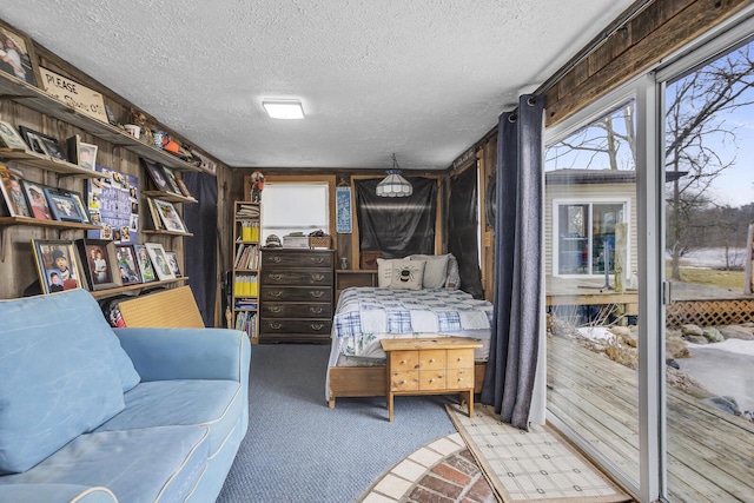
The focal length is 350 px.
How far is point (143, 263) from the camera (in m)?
2.611
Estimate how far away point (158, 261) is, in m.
2.793
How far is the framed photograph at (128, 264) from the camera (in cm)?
241.6
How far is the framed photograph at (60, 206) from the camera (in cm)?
189.3
